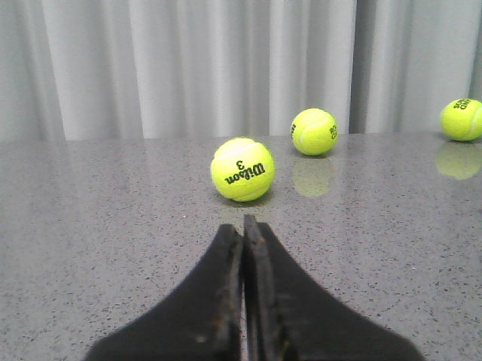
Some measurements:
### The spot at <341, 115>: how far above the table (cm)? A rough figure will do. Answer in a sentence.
Its height is 3 centimeters.

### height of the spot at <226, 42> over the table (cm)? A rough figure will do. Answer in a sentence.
It's 16 centimeters up.

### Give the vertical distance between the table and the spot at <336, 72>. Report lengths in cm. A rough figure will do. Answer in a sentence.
It's 10 centimeters up.

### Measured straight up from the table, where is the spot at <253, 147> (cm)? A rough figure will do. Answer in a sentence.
Its height is 6 centimeters.

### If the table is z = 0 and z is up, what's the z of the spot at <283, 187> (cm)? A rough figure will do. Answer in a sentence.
Its height is 0 centimeters.

